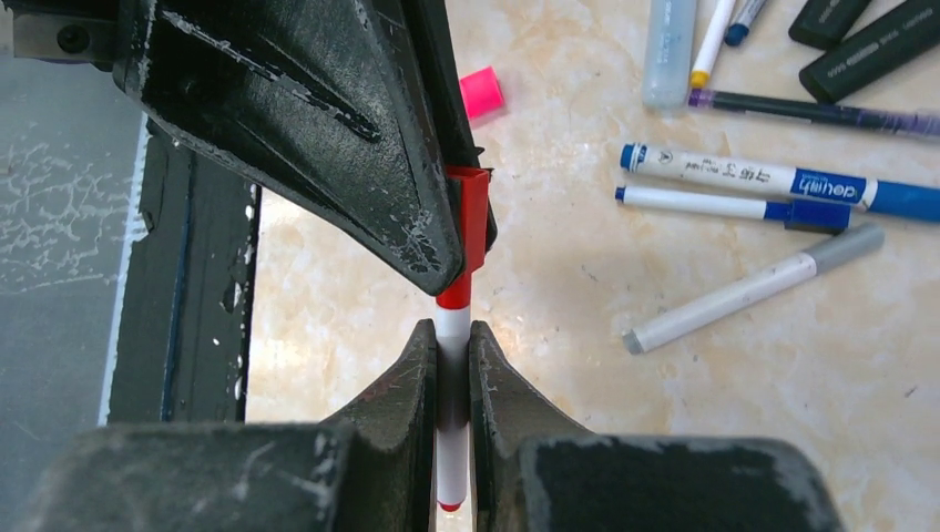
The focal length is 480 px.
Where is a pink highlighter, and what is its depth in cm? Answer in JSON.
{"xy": [481, 93], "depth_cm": 29.2}
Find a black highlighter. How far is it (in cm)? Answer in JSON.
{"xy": [902, 33], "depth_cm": 22.1}
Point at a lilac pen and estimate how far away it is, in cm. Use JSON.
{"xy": [906, 124], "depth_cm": 21.8}
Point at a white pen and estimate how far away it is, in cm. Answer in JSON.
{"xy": [859, 241], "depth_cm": 21.6}
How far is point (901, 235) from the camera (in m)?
0.217
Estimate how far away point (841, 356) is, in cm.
21.5
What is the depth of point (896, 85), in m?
0.230
